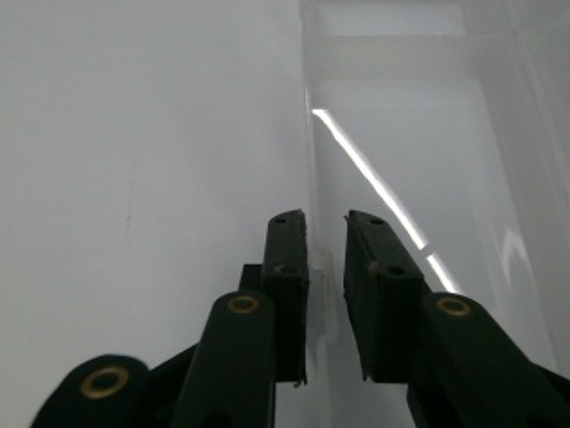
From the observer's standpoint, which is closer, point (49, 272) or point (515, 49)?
point (49, 272)

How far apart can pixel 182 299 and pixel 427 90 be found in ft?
0.384

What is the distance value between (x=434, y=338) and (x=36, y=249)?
121mm

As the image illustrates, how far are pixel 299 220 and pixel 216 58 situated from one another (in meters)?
0.093

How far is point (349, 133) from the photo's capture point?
0.465 ft

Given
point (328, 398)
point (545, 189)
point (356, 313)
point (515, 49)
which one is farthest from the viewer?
point (515, 49)

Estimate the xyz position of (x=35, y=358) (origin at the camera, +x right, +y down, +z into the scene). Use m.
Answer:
(-0.072, 0.042, 0.112)

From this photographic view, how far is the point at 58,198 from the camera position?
5.17 inches

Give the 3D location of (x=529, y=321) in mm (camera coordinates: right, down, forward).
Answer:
(74, 32, 117)

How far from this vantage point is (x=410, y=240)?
4.97 inches

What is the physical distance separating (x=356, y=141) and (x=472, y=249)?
53 millimetres

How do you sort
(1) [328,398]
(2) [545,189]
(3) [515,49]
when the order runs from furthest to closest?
(3) [515,49] > (2) [545,189] > (1) [328,398]

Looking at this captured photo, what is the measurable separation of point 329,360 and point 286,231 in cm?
3.3

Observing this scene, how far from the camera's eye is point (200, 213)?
0.425ft

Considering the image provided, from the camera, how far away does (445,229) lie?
12.8 cm

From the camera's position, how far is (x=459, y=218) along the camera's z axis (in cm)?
12.9

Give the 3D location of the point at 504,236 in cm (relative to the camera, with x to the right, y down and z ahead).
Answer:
(7.2, 0.7, 12.7)

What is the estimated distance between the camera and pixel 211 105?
0.481 feet

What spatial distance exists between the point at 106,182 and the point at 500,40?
164mm

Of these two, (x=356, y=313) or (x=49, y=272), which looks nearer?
(x=356, y=313)

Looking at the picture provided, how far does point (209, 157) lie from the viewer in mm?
138

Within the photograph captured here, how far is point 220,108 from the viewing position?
14.6 cm
